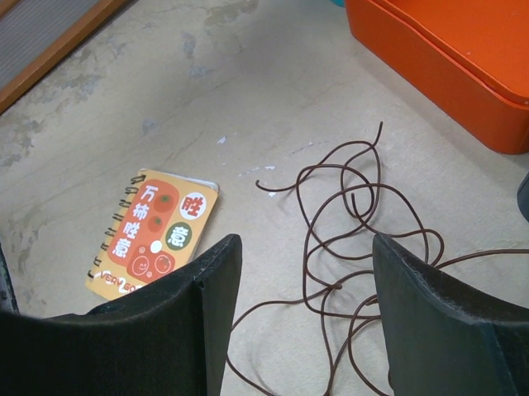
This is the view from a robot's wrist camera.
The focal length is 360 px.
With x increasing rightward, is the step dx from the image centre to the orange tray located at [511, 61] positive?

yes

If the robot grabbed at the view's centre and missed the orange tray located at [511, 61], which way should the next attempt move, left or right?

right

